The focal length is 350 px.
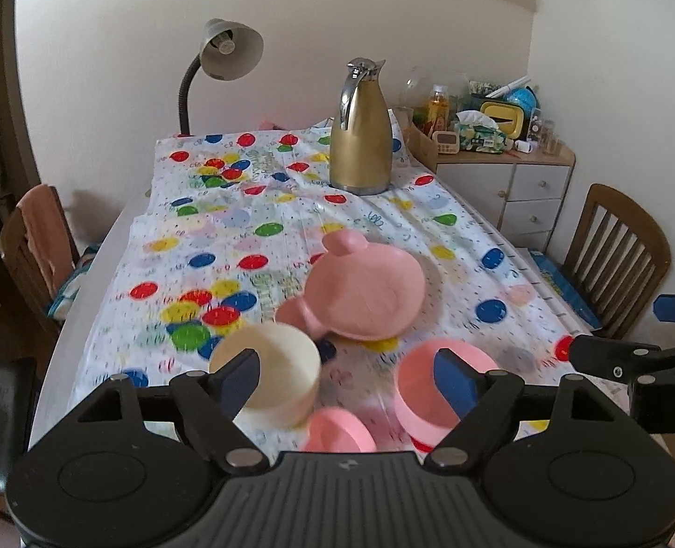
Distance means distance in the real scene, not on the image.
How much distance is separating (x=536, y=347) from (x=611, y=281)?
0.761 meters

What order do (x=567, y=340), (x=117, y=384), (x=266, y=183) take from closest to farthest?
(x=117, y=384), (x=567, y=340), (x=266, y=183)

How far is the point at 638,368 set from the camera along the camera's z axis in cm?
10.4

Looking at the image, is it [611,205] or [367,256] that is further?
[611,205]

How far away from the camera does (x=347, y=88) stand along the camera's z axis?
611 mm

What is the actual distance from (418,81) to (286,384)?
992 millimetres

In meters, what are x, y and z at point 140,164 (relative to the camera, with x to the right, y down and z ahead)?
(-0.646, -0.357, 0.974)

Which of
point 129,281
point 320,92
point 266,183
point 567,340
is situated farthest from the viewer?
point 320,92

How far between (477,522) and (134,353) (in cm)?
46.3

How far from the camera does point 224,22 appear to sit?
2.003 ft

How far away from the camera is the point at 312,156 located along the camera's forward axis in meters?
0.855

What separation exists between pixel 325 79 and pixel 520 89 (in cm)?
74.1

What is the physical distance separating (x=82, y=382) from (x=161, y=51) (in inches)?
36.60

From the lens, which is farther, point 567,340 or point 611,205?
point 611,205

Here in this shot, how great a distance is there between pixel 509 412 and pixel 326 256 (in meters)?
0.457

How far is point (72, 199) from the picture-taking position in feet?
3.162

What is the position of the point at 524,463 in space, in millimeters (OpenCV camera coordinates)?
(35, 36, 53)

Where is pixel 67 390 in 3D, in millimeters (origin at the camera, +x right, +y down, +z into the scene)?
(-353, 153, 336)

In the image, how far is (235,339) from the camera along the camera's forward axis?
0.360 meters

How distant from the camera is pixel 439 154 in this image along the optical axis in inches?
35.85

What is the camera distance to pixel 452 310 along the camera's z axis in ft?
1.538

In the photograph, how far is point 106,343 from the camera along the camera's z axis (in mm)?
406

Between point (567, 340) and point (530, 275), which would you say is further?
point (530, 275)
